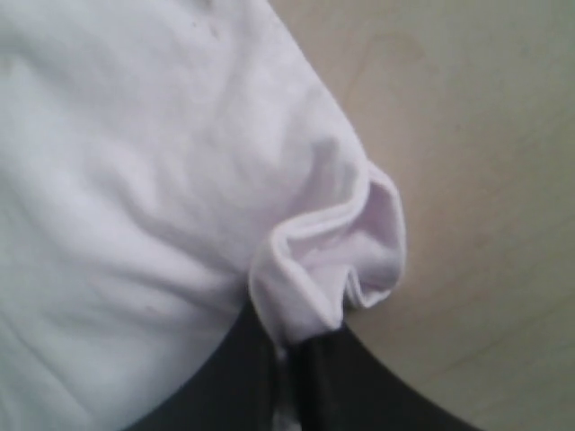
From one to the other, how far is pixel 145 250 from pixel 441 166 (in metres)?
0.080

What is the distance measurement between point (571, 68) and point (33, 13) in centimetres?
13.8

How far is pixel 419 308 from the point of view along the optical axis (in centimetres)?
11.1

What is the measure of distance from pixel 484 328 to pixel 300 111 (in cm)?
6.8

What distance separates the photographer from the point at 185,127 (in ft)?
0.394

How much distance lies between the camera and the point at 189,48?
120 mm

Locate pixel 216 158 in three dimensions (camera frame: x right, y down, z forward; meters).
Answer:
(-0.018, -0.010, 0.116)

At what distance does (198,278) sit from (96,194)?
37 millimetres

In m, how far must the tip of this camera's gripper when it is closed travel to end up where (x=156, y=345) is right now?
0.039

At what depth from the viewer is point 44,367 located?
0.436 ft

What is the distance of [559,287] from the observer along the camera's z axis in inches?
3.85

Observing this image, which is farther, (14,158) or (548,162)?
(14,158)

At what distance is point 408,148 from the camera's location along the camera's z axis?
108 mm

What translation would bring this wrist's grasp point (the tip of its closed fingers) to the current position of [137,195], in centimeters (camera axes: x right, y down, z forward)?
(-4.2, -3.4, 0.2)

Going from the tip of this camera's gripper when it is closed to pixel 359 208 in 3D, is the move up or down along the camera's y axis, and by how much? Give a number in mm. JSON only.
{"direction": "up", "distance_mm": 31}

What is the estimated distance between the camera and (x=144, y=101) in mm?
123

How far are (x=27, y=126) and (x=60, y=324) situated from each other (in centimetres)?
5.9

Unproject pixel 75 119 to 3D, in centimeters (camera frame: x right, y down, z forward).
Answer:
(-6.1, -2.2, 12.8)

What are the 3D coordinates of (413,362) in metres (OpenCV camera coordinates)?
(0.032, 0.042, 0.113)

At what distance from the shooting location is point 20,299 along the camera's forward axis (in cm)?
13.2

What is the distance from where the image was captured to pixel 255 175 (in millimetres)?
113

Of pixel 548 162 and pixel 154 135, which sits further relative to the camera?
pixel 154 135

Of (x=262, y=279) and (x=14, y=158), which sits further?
(x=14, y=158)

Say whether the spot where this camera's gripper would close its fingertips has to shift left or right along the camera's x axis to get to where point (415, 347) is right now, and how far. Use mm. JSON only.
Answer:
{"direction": "right", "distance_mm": 31}

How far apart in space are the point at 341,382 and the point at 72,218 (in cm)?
8.9
